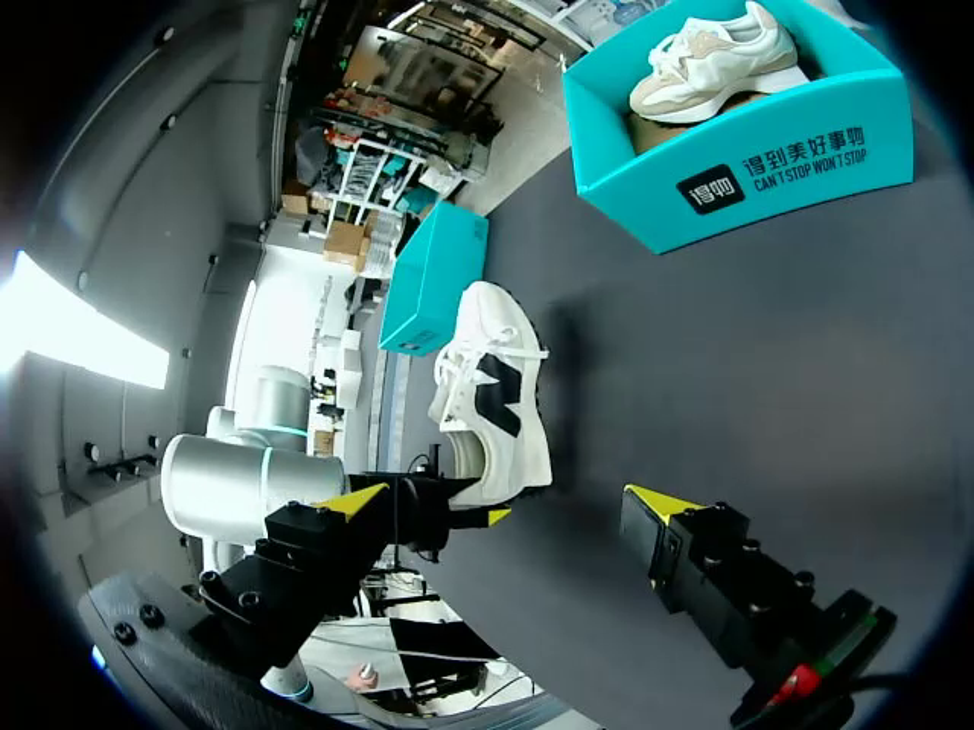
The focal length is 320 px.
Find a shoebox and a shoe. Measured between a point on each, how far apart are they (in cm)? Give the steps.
Shoebox: at (705, 163), depth ≈ 18.2 cm
Shoe: at (484, 406), depth ≈ 35.6 cm
Difference in the image plane ≈ 28.2 cm
Depth difference = 35.6 - 18.2 = 17.4 cm
Distance = √(difference in the image plane² + depth difference²) = √(28.2² + 17.4²) = 33.1 cm
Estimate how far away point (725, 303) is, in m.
0.26
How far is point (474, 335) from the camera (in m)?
0.39
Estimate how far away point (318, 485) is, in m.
0.23
